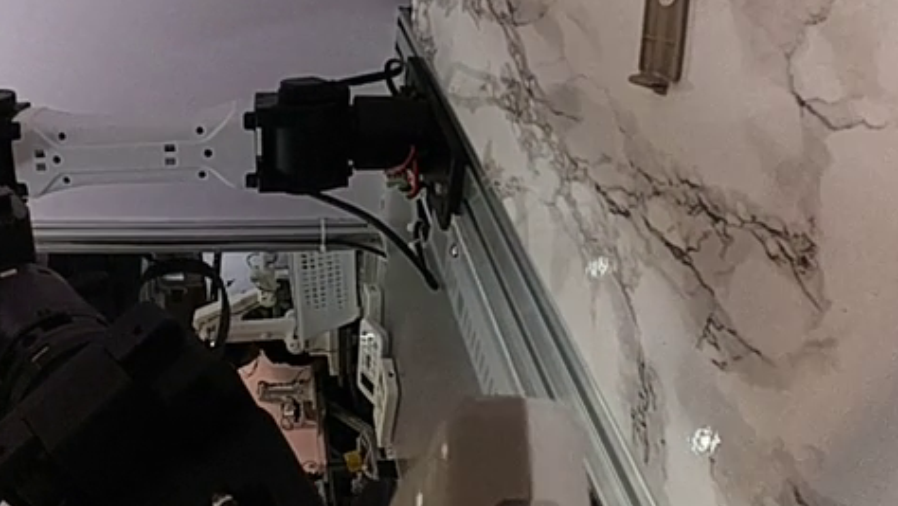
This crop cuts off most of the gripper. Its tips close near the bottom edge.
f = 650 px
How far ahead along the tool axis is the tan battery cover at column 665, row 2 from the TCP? approx. 15.1 cm
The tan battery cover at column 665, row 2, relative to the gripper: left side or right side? right
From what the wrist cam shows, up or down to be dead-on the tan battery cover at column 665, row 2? up
